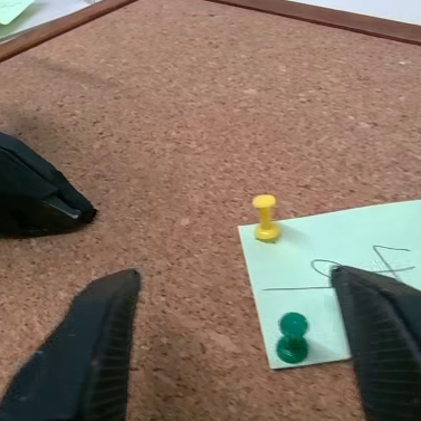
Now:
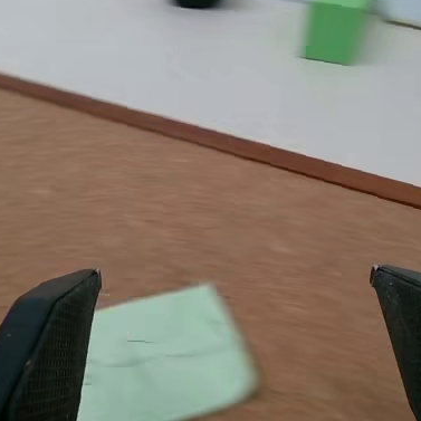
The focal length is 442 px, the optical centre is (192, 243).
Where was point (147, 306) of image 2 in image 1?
[396, 212]
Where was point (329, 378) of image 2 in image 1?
out of view
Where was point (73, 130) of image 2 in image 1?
[272, 33]
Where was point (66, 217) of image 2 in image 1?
[280, 116]
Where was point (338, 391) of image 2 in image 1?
out of view
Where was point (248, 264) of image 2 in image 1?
out of view
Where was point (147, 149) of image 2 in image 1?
[362, 51]
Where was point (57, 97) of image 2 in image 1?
[250, 2]
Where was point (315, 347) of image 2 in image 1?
out of view
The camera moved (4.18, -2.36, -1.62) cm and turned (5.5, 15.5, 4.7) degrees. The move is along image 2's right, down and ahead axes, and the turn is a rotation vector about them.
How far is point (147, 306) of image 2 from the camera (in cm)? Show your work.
Same point in image 1: (396, 212)
Lens distortion: small
Without the rotation = (396, 212) rotated by (-5.5, -15.5, -4.7) degrees = (263, 245)
Parallax in x = 263 - 147 = 116 px
Pixels from centre = 263 - 192 = 71 px
Depth = (focal length · move right - pixels from centre · move ahead) / parallax = (442 · 4.18 - 71 · (-1.62)) / 116 = (1847.56 - (-115.02)) / 116 = 1962.58 / 116 = 16.9 cm
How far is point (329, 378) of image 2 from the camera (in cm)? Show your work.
Same point in image 1: out of view, so can't triangulate
Depth ≈ 14.8 cm
